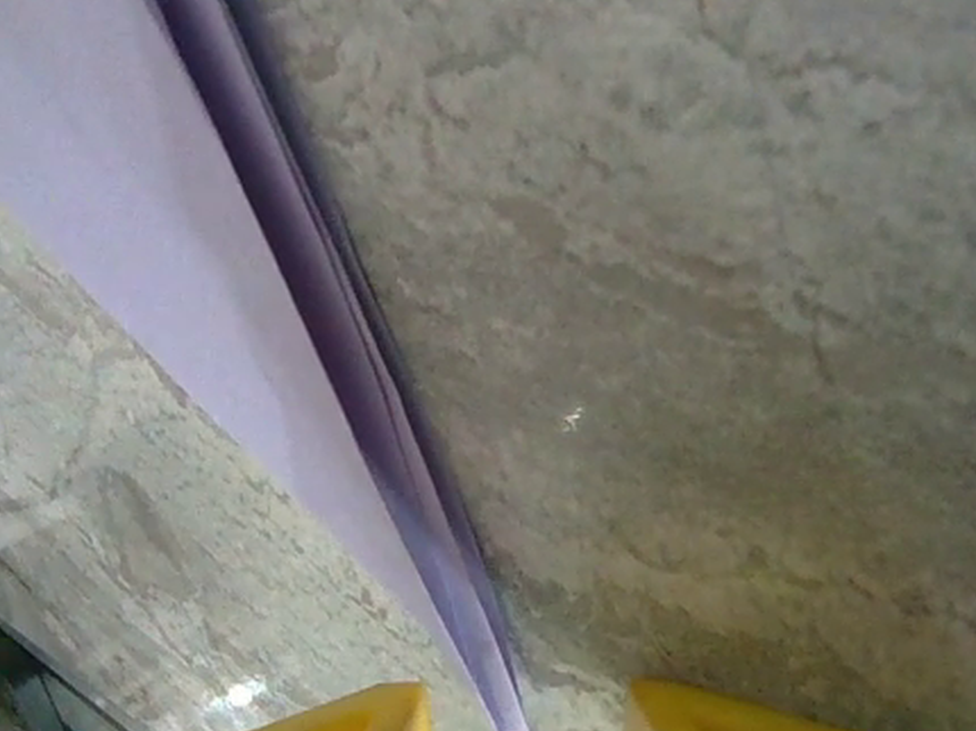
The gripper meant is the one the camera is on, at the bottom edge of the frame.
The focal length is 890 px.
alignment offset from the tool axis to the paper near (51, 10) (m; positive means left and down):
[0.061, -0.067]
tool tip to the paper near (51, 10) along axis (m):
0.053
